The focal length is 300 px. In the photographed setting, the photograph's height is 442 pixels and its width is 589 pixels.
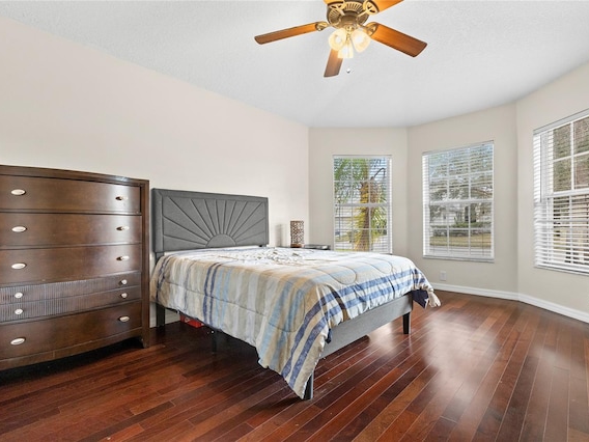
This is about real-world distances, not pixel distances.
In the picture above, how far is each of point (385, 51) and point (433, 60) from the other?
536 mm

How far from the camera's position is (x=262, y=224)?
421 cm

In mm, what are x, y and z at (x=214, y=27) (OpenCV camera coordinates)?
(-648, -1570, 2492)

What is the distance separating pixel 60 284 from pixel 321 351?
185 cm

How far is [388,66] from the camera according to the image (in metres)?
3.07

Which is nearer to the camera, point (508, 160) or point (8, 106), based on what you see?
point (8, 106)

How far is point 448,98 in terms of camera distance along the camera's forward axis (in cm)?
381

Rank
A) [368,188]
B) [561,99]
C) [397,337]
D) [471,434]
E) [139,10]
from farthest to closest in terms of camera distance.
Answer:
[368,188], [561,99], [397,337], [139,10], [471,434]

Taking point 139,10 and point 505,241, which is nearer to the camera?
point 139,10

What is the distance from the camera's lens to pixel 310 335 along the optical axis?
1690 millimetres

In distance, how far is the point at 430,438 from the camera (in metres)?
1.45

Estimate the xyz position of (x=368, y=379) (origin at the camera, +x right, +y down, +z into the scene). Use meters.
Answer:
(0.50, 1.06, 2.03)

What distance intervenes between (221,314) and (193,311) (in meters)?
0.40

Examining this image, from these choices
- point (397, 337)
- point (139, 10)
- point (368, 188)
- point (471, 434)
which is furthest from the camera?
point (368, 188)

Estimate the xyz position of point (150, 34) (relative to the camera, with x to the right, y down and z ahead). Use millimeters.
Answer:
(-1211, -1576, 2618)

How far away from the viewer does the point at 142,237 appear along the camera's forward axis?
259 centimetres

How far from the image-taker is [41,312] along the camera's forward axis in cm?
209

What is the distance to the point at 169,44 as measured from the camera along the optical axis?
9.01ft

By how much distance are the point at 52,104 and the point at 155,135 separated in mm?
849

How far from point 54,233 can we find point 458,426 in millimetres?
2732

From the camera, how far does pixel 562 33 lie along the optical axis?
8.16 ft

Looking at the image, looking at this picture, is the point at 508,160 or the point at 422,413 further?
the point at 508,160

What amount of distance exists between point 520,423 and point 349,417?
2.88 feet
